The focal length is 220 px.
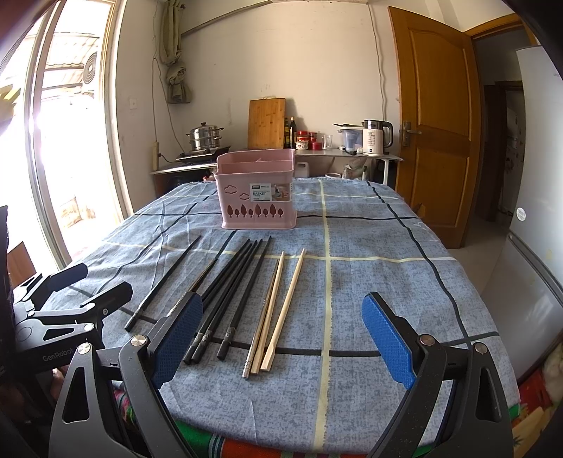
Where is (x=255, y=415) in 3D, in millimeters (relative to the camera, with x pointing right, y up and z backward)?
(-19, -140, -126)

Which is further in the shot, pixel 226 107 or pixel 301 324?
pixel 226 107

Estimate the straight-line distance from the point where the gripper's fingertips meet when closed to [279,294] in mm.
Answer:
132

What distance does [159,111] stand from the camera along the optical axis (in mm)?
1406

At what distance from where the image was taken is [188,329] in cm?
8.8

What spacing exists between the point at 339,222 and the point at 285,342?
28.6cm

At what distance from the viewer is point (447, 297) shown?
0.207m

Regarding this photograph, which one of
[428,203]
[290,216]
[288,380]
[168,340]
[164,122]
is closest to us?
[168,340]

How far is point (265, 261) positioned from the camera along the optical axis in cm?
31.8

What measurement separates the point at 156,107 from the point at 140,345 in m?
1.971

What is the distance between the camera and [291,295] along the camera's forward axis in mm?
248

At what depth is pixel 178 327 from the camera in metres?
0.080

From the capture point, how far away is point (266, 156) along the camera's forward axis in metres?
0.442

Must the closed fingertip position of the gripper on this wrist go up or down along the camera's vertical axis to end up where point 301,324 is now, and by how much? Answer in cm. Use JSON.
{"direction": "down", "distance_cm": 5.4}

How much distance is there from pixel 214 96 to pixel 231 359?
2053 mm

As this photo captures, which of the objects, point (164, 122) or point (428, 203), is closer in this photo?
point (428, 203)

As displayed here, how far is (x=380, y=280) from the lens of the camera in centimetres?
26.0

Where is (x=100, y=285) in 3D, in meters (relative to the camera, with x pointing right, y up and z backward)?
(-0.298, -0.082, -0.261)

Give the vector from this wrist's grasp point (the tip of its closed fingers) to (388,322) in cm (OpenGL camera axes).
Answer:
(4.6, -0.1, 4.8)

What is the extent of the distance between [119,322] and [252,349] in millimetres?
178

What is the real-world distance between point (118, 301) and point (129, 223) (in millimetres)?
459

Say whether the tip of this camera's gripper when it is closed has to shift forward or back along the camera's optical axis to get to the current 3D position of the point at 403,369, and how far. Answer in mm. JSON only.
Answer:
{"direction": "back", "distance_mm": 69}

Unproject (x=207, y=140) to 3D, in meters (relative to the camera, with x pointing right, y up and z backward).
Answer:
(-0.559, 0.742, -1.486)

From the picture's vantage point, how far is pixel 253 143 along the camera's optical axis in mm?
1699

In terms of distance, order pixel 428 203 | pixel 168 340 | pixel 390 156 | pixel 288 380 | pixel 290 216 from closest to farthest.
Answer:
pixel 168 340 → pixel 288 380 → pixel 290 216 → pixel 390 156 → pixel 428 203

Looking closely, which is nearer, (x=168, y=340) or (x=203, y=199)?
(x=168, y=340)

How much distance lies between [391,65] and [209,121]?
5.592 feet
